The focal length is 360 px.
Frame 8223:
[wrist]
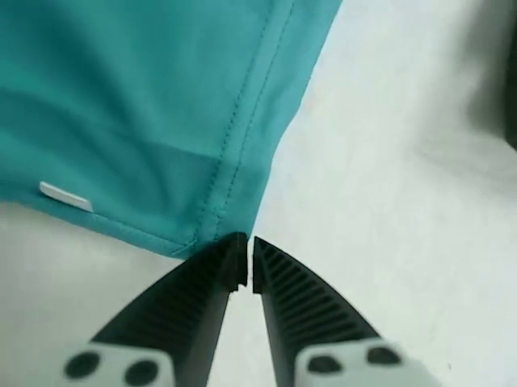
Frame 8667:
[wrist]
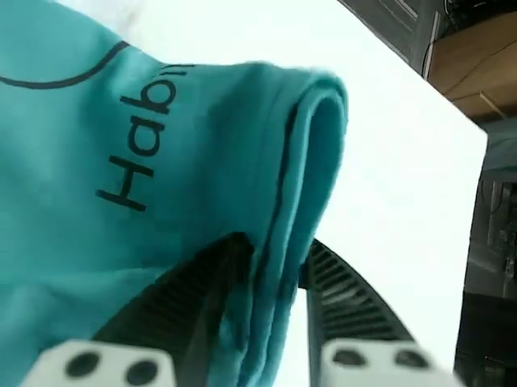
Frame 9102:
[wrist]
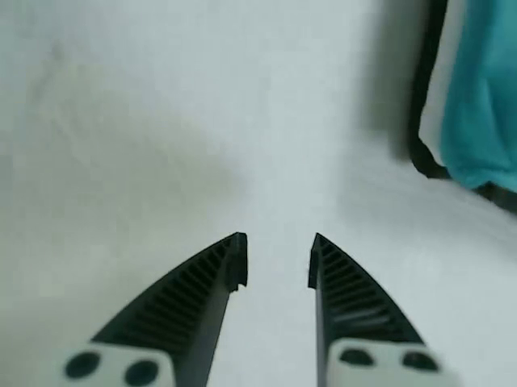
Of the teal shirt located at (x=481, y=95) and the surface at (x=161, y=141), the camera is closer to the teal shirt located at (x=481, y=95).
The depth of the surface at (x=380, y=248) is 18.1 centimetres.
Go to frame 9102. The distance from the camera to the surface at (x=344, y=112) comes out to 18.1 centimetres.
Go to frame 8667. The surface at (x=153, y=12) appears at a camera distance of 19.7 centimetres.
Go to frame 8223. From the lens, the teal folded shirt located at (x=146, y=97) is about 12.6 centimetres away.
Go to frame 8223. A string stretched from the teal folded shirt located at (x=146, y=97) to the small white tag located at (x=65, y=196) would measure 4.6 centimetres.
